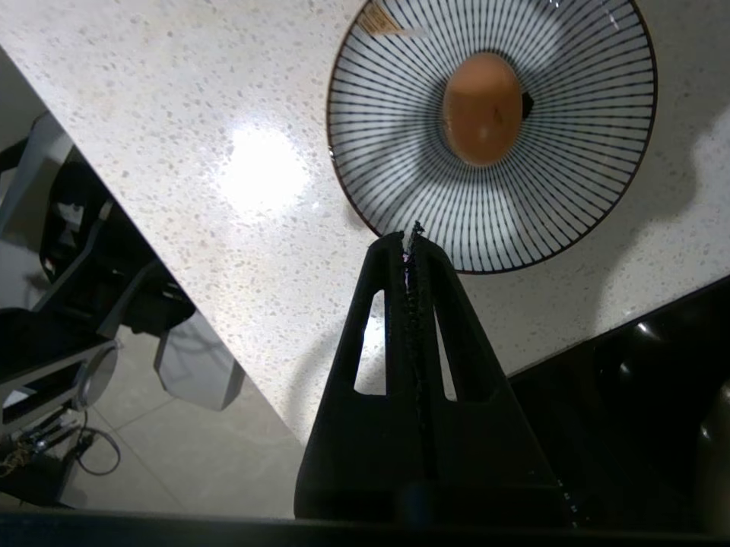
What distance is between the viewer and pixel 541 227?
0.32 metres

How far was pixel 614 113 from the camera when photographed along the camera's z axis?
0.29 m

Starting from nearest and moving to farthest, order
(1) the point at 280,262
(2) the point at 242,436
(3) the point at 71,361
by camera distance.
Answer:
(1) the point at 280,262
(3) the point at 71,361
(2) the point at 242,436

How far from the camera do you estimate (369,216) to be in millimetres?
306

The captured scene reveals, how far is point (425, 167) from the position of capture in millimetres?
311

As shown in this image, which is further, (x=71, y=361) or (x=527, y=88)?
(x=71, y=361)

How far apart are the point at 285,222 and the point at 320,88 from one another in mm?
89

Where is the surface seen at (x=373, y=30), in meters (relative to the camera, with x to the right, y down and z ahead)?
(0.005, -0.138, 0.279)

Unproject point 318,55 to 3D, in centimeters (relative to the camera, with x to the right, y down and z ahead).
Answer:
(-2.8, -13.3, 29.8)

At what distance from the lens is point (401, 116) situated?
30.1 cm

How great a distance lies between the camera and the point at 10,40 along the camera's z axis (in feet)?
0.97

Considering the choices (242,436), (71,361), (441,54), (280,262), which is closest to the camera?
(441,54)

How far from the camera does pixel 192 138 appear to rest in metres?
0.32

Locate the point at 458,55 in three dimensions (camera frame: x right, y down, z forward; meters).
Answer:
(0.055, -0.128, 0.288)

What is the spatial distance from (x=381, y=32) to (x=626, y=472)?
0.38 metres

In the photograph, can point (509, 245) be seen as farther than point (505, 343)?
No

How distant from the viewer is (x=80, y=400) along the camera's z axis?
777 mm

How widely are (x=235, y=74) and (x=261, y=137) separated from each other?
4.0cm

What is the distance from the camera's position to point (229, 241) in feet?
1.11

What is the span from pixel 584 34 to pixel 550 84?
30 mm

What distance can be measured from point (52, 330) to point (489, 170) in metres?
0.76

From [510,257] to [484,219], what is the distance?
0.099 ft

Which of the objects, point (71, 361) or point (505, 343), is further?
point (71, 361)
